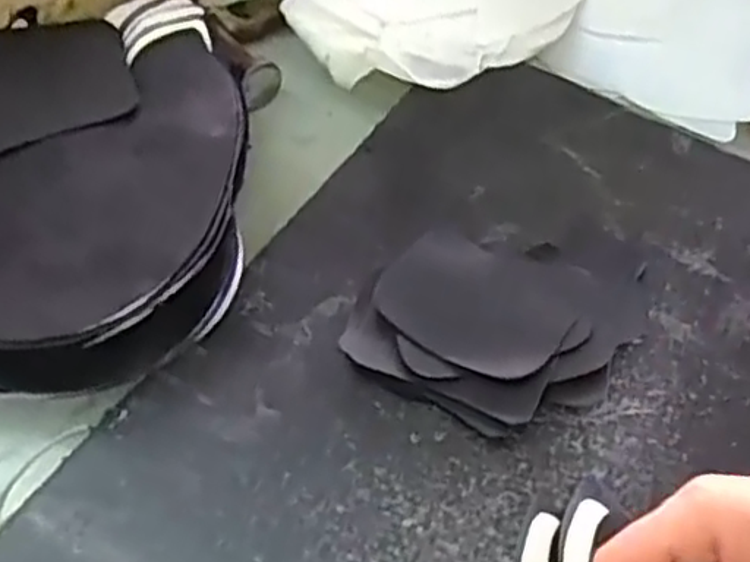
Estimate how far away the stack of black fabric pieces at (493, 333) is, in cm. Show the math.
Endpoints: (341, 333), (641, 333)
True size ≈ 14.0 cm
Apparent size = 641 − 341 = 300 px
Focal length ≈ 860 px
Depth = focal length × true size ÷ apparent size = 860 × 14.0 ÷ 300 = 40.1 cm
